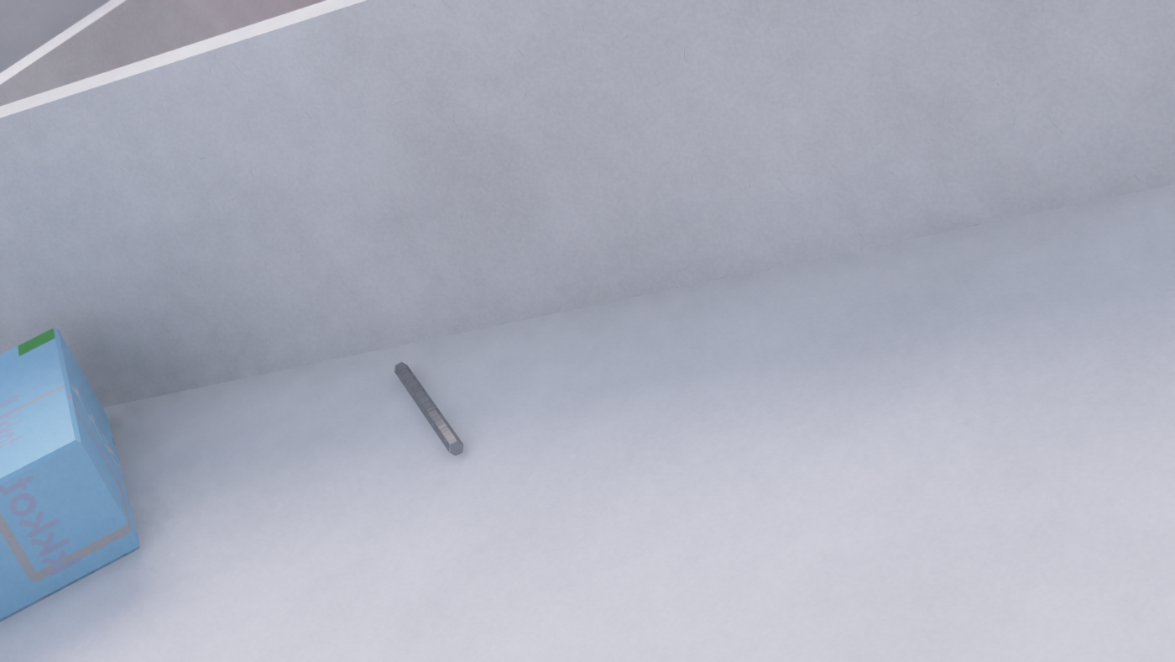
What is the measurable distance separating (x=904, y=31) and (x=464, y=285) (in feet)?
0.374

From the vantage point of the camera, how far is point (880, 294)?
0.348 meters

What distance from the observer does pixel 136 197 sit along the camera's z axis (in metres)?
0.428

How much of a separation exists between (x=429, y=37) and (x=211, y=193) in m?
0.071

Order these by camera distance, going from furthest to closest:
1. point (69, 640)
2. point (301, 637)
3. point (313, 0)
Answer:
point (313, 0) > point (69, 640) > point (301, 637)

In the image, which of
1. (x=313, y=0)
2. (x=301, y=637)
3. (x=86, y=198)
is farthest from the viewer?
(x=313, y=0)

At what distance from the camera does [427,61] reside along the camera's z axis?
0.383 meters

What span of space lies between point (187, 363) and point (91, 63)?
0.339 feet

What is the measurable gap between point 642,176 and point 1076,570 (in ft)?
0.500

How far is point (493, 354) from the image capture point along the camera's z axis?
0.397 metres

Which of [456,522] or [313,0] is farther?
[313,0]

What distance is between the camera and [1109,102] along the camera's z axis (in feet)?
1.103

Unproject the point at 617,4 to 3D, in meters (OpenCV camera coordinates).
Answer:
(0.006, -0.061, 0.361)

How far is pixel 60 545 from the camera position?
374mm

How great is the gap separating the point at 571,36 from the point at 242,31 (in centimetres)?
7.9

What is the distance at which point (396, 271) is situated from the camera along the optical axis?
41.2 cm

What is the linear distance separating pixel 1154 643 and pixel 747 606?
62 millimetres

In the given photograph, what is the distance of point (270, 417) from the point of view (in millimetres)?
415

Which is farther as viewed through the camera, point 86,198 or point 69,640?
point 86,198

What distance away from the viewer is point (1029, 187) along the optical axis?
350 millimetres

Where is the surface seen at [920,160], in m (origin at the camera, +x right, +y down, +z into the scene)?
(0.062, -0.032, 0.355)

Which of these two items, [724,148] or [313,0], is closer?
[724,148]

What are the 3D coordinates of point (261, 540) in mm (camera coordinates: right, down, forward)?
(-61, 39, 360)
